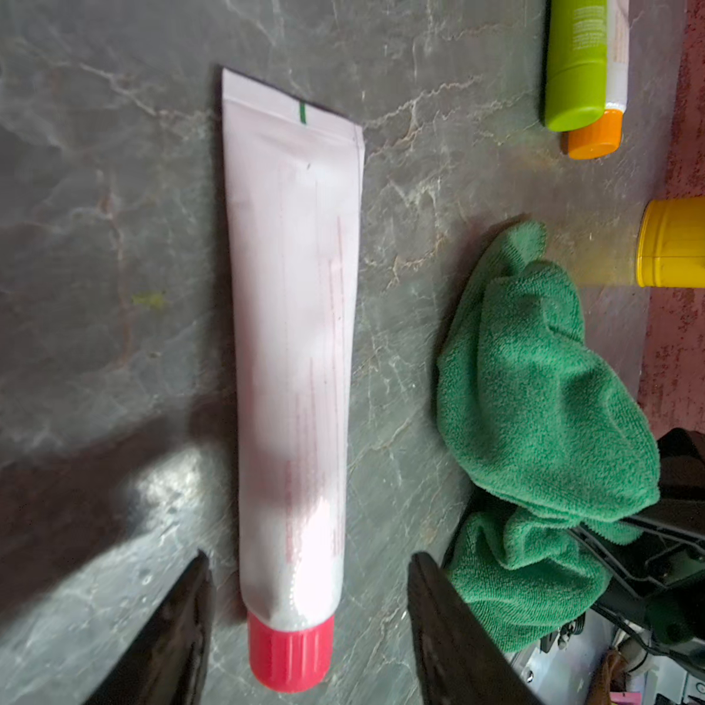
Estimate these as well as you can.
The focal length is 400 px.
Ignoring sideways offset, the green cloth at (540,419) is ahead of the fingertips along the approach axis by 8.0cm.
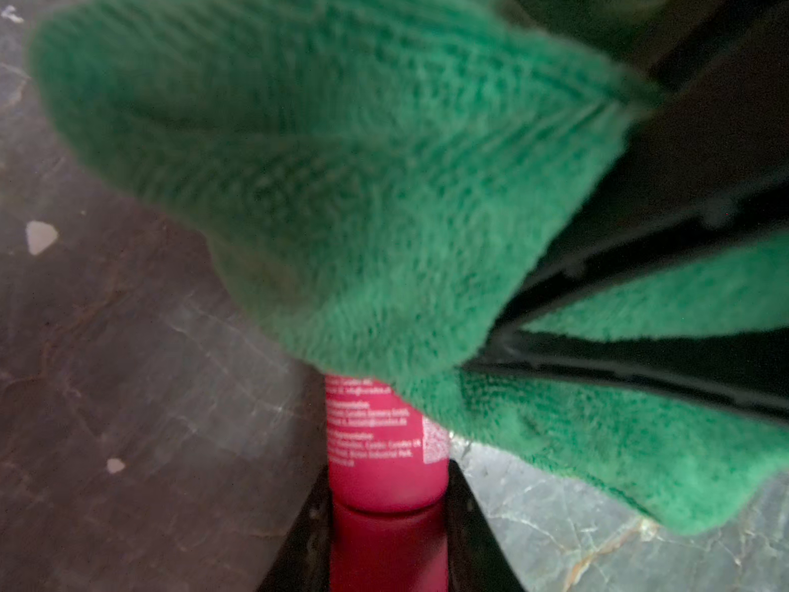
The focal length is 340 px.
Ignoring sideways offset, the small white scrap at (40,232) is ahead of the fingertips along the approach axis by 2.9cm.
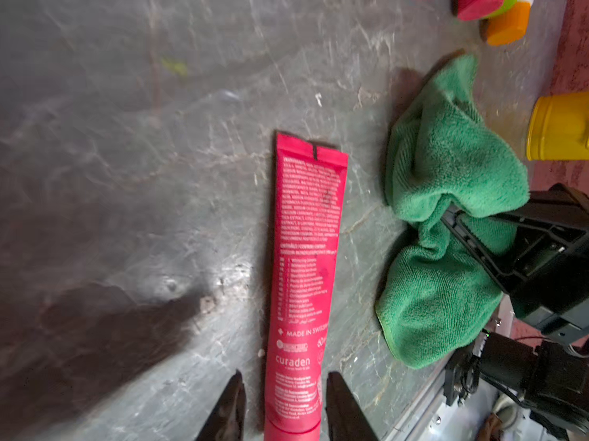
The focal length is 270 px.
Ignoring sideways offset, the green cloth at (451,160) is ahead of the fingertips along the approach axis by 8.8cm.
